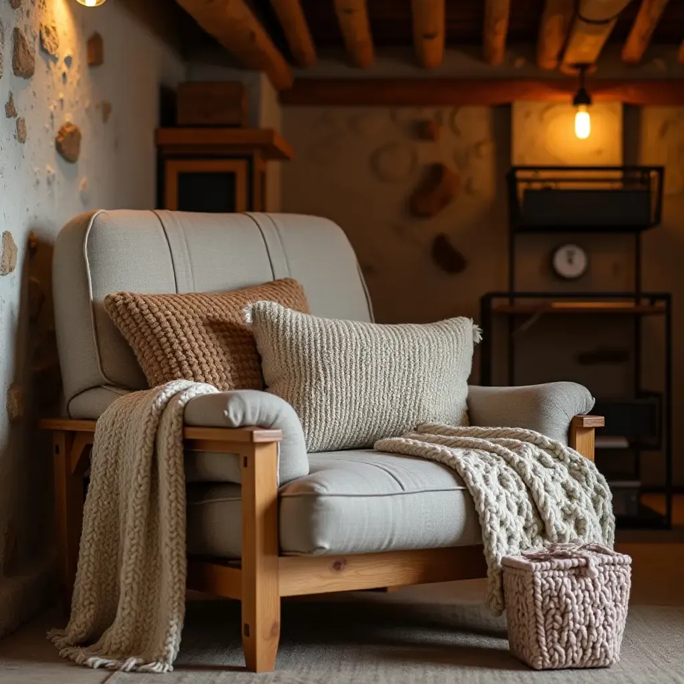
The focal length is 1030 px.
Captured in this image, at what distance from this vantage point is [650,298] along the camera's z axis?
4148mm

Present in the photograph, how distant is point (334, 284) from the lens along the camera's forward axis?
2.93m

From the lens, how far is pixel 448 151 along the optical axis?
15.5ft

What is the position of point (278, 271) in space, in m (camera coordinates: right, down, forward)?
(-0.18, -0.19, 2.83)

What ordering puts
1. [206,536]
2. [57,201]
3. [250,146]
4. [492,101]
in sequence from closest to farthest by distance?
[206,536] → [57,201] → [250,146] → [492,101]

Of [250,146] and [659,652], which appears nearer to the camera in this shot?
[659,652]

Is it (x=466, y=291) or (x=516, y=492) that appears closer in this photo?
(x=516, y=492)

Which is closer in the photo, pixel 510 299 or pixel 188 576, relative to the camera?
pixel 188 576

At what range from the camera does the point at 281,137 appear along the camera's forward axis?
402cm

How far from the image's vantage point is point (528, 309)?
4.25 m

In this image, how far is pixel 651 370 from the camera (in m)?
4.71

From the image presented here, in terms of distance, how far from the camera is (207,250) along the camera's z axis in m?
2.73

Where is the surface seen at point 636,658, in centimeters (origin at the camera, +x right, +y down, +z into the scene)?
(61, 66, 213)

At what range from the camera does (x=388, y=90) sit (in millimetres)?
4699

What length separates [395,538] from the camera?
6.61ft

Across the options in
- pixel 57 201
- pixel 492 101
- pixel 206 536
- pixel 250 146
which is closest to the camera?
pixel 206 536

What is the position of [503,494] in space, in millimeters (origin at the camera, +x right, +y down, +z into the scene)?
(331, 312, 2100)

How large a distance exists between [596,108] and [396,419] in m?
2.75

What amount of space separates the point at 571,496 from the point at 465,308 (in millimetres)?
2589

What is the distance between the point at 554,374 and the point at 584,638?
2765 millimetres

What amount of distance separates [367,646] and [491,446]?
508 millimetres

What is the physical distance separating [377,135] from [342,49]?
428 mm

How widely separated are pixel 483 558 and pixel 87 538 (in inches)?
33.8
